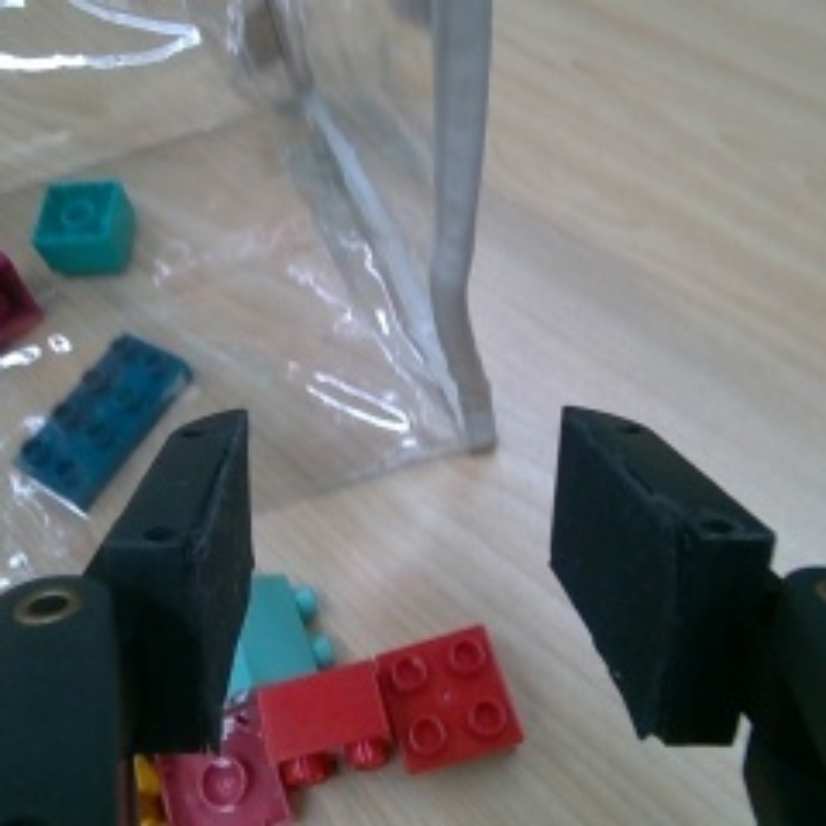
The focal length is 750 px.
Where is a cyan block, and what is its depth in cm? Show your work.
Location: (87, 215)
Edges: (36, 227), (132, 227)
Size in pixels = 132 − 36 = 96 px
Actual size ≈ 3.7 cm
Depth = focal length × actual size / size in pixels = 750 × 3.7 / 96 = 28.9 cm
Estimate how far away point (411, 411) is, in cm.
26.1
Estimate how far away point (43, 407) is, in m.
0.279
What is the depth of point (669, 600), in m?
0.072
